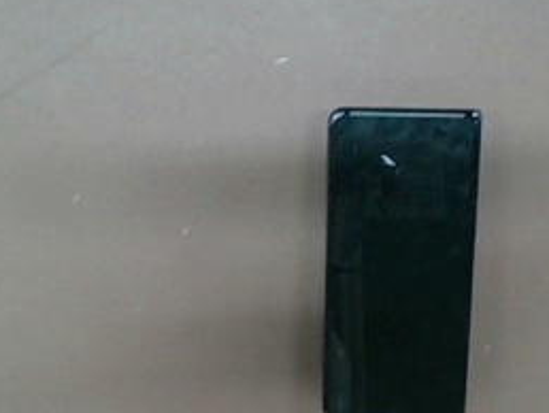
**Question:** What's the range from the camera to the surface at <175, 26>? Say it as you would aloud.
**Answer:** three hundred eighty-six millimetres

**Question:** How far is the surface at <388, 303> away from the surface at <460, 32>? Say it as you would aloud.
**Answer:** one hundred thirty-three millimetres

**Question:** What's the range from the camera to the surface at <11, 109>? Say it as you would aloud.
**Answer:** three hundred ninety-five millimetres

**Question:** How far apart are the surface at <26, 3> and the surface at <58, 26> in real space, point to point? Say it as you would aloud.
**Answer:** eighteen millimetres

**Question:** So how far away from us is the surface at <26, 3> in this picture? Say it as you would aloud.
**Answer:** three hundred eighty-six millimetres

**Question:** Where along the depth axis is the surface at <58, 26>, counting from the camera? Say it as you would aloud.
**Answer:** three hundred eighty-seven millimetres

